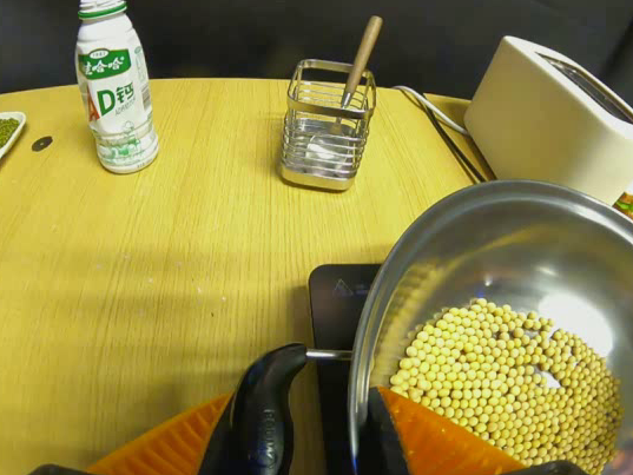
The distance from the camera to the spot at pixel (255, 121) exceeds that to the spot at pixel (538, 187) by 22.6 cm.
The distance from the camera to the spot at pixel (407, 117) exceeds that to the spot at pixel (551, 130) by 17.1 cm.
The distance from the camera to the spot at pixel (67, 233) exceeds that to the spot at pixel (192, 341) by 4.0 cm.
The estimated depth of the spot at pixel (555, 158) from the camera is 29.8 cm.
